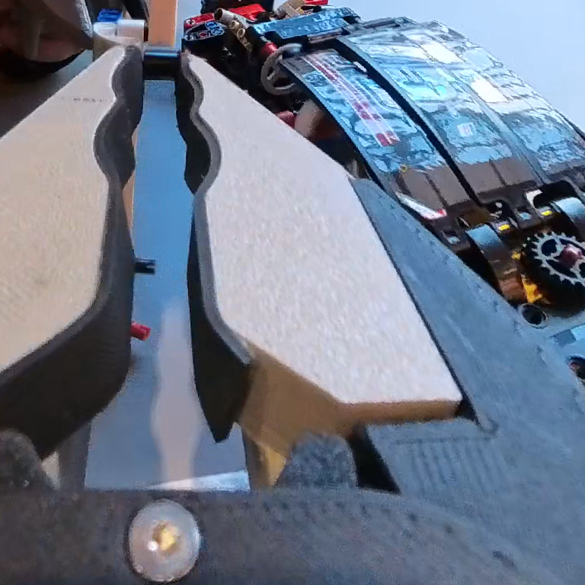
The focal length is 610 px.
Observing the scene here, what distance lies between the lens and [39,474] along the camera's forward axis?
0.061 metres

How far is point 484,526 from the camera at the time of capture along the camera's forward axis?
0.067 metres

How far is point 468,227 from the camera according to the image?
0.198m

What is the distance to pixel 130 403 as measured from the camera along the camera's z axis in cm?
20.9
